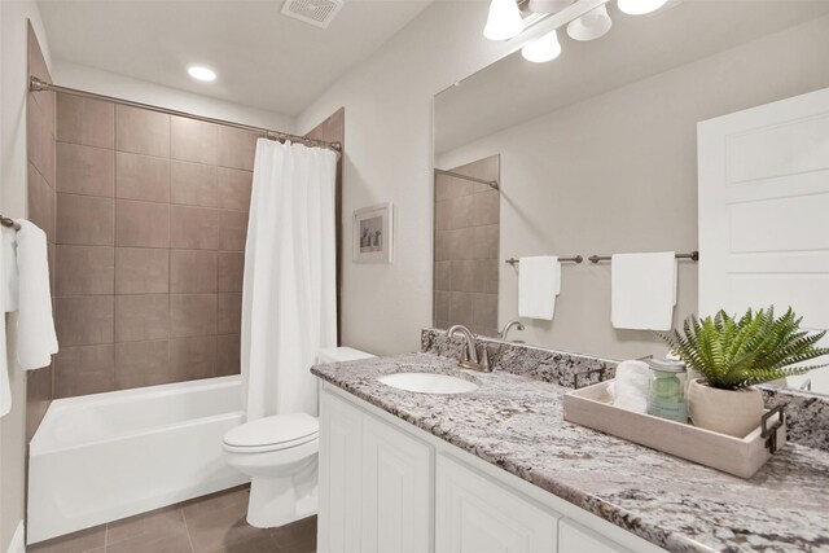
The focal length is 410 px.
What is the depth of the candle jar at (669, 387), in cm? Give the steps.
Edge pixels: (669, 359), (667, 419)
Real size ≈ 12.6 cm
Size in the image = √((669 − 667)² + (419 − 359)²) = 60 px
Depth = focal length × real size / size in the image = 410 × 12.6 / 60 = 86.1 cm
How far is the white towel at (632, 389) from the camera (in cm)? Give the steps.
Edge pixels: (632, 360), (632, 411)
Real size ≈ 12.1 cm
Size in the image = 411 − 360 = 51 px
Depth = focal length × real size / size in the image = 410 × 12.1 / 51 = 97.3 cm
